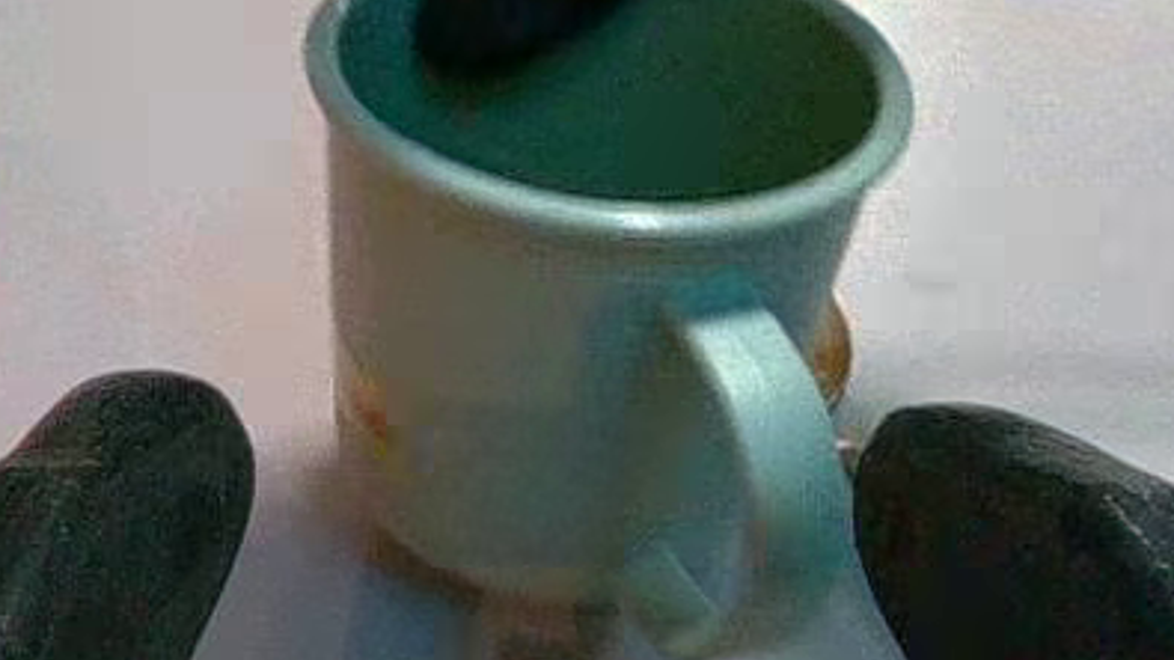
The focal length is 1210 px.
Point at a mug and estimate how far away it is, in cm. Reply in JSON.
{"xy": [589, 239], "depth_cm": 13.9}
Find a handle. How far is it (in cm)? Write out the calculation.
Position in the image: (741, 495)
Endpoints: (735, 310), (735, 643)
Apparent size = 643 − 310 = 333 px
Physical size ≈ 3.9 cm
Depth = focal length × physical size ÷ apparent size = 1210 × 3.9 ÷ 333 = 14.2 cm
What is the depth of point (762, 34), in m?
0.191
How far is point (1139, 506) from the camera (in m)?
0.073
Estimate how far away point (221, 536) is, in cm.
9.6
